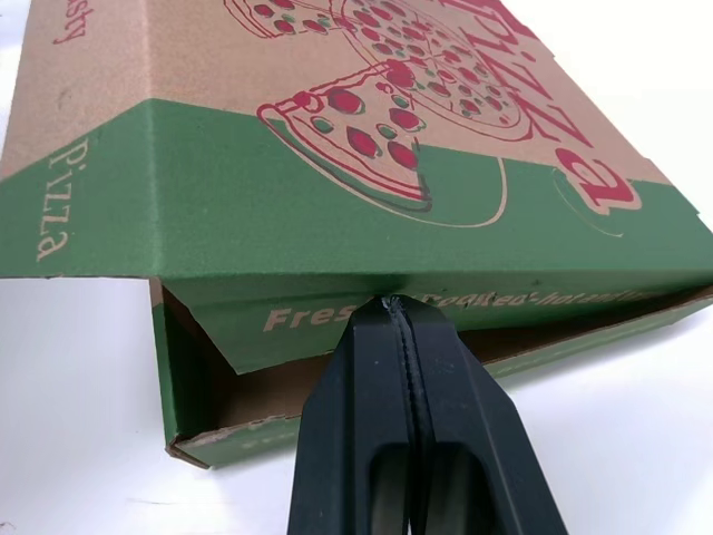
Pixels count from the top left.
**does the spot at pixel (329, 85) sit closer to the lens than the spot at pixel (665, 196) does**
Yes.

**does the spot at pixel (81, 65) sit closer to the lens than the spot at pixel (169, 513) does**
Yes.

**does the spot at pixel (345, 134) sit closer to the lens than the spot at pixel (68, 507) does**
Yes.

